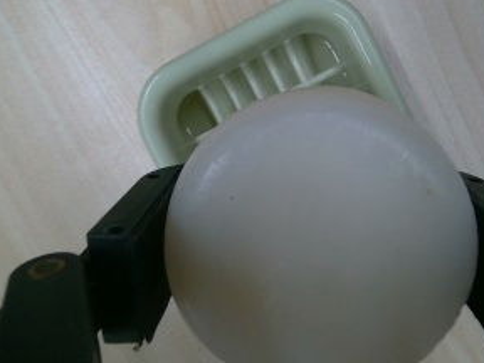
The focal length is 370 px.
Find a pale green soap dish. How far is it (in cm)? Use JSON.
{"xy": [303, 46], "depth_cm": 14.2}
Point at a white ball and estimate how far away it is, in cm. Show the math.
Position in the image: (323, 234)
Edge pixels: (167, 225), (474, 225)
Apparent size = 474 - 167 = 307 px
Real size ≈ 6.2 cm
Depth = focal length × real size / apparent size = 370 × 6.2 / 307 = 7.5 cm
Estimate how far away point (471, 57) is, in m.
0.15
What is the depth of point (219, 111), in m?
0.15
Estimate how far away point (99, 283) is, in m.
0.07
